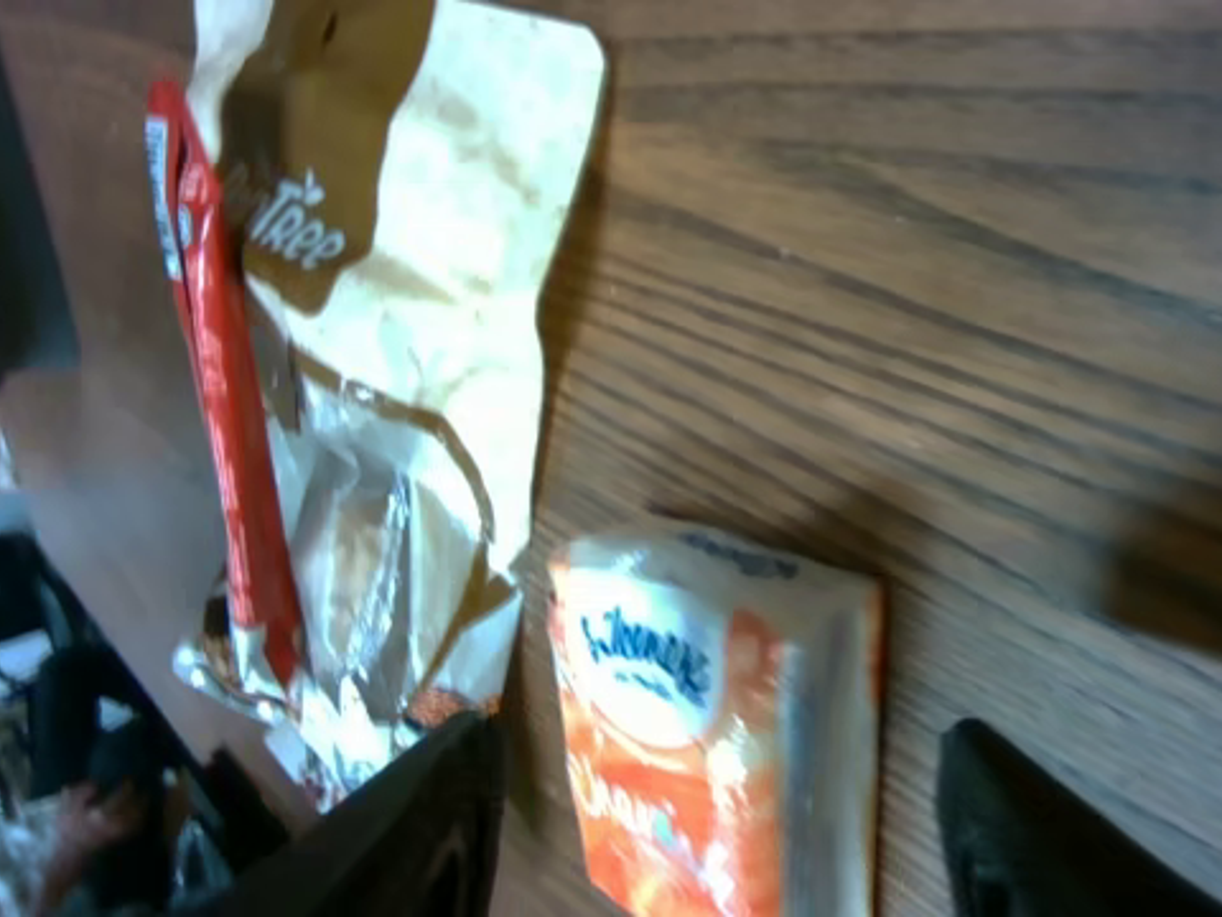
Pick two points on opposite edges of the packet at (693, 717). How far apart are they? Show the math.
Physical size ≈ 5.3 cm
Edges: (562, 715), (875, 722)
Apparent size = √((875 − 562)² + (722 − 715)²) = 313 px
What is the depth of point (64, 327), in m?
0.412
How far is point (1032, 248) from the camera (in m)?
0.099
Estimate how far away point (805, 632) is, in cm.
11.4
